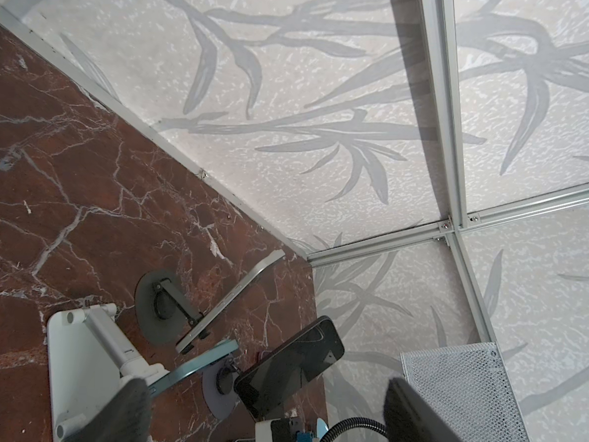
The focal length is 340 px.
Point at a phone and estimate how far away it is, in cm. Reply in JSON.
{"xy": [311, 351], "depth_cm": 43.8}
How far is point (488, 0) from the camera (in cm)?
38.2
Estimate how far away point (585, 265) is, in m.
0.686
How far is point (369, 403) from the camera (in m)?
0.786
